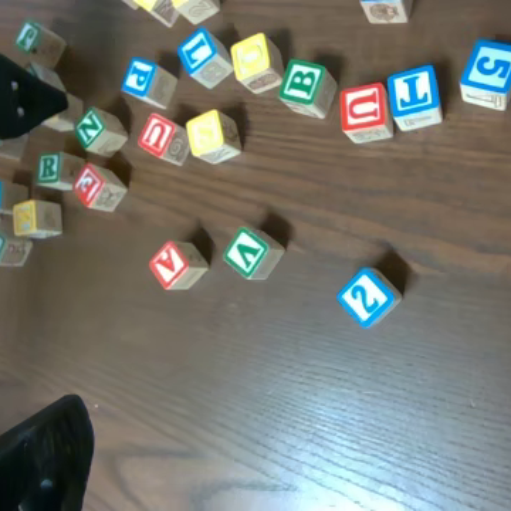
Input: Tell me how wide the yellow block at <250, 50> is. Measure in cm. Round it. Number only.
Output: 3
